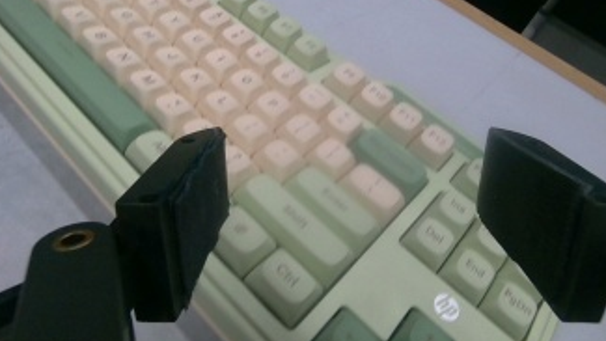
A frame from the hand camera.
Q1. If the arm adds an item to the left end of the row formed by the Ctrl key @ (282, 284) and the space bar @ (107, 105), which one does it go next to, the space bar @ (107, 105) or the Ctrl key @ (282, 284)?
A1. the space bar

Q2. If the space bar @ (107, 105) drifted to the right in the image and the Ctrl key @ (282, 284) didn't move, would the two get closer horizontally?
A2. yes

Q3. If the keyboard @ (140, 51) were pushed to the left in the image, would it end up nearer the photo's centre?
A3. no

